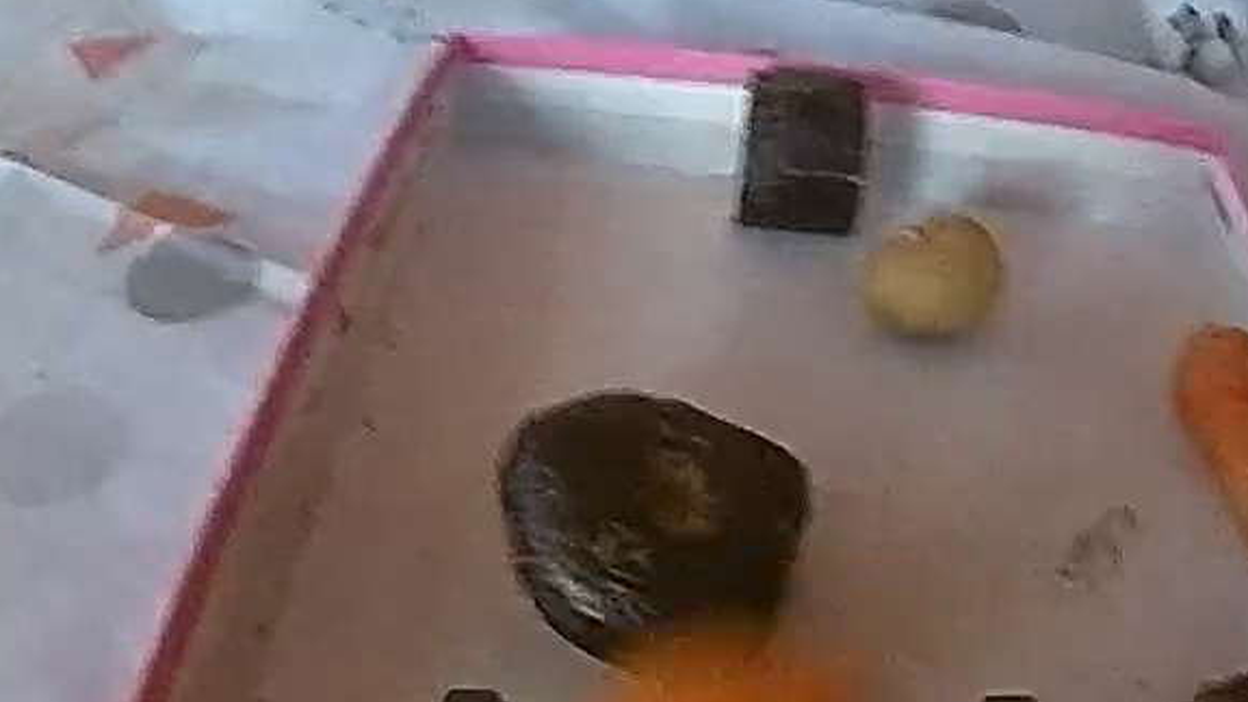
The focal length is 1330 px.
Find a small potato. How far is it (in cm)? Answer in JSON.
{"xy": [932, 271], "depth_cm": 25.6}
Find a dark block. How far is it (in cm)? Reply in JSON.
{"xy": [802, 148], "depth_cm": 26.7}
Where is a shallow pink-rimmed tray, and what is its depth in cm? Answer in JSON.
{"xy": [239, 521], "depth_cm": 18.6}
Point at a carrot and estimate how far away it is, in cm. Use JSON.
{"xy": [1246, 434], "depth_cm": 23.7}
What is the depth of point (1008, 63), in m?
0.332
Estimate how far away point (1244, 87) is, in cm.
37.9
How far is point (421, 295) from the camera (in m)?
0.261
